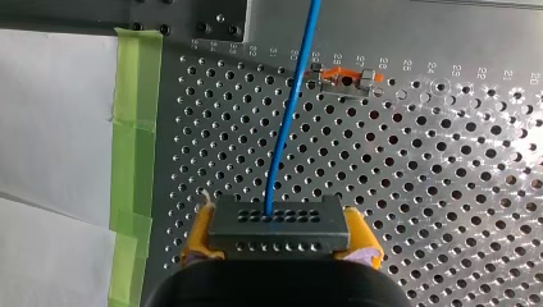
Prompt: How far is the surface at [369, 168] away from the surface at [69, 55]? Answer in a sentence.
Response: The surface at [369, 168] and the surface at [69, 55] are 33.5 cm apart.

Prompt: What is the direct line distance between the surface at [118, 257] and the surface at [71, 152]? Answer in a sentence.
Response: The surface at [118, 257] and the surface at [71, 152] are 12.9 cm apart.

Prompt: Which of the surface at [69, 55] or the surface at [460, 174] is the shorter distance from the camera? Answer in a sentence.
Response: Comparing how far the surface at [69, 55] and the surface at [460, 174] are from the camera, the nearer is the surface at [460, 174].

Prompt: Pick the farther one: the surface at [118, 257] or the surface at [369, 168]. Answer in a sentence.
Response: Measured from the camera, the farther of the surface at [118, 257] and the surface at [369, 168] is the surface at [118, 257].

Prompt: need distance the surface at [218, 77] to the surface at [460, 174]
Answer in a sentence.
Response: A string stretched from the surface at [218, 77] to the surface at [460, 174] would measure 24.0 cm.

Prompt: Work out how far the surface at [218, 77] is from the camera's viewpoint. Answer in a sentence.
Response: The surface at [218, 77] lies at roughly 37.8 cm from the camera.

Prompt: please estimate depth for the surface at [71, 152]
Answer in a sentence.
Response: The distance between the lens and the surface at [71, 152] is 43.4 cm.

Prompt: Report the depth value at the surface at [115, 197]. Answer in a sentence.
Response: By my estimate, the surface at [115, 197] is 42.6 cm from the camera.

